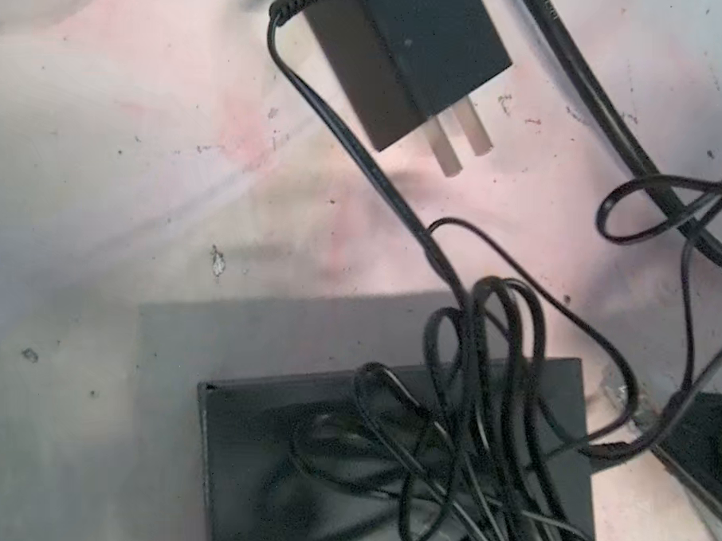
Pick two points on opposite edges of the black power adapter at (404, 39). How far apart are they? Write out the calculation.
Real size ~ 4.1 cm
Opposite edges: (335, 74), (482, 2)
Apparent size = sqrt((482 - 335)**2 + (74 - 2)**2) = 164 px
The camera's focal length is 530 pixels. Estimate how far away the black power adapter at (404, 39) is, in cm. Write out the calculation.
Depth = focal length * real size / apparent size = 530 * 4.1 / 164 = 13.2 cm
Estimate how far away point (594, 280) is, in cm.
18.3
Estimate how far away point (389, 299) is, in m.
0.154
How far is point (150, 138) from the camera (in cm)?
13.3
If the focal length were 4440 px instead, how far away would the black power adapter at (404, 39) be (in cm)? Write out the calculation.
Depth = focal length * real size / apparent size = 4440 * 4.1 / 164 = 111.0 cm
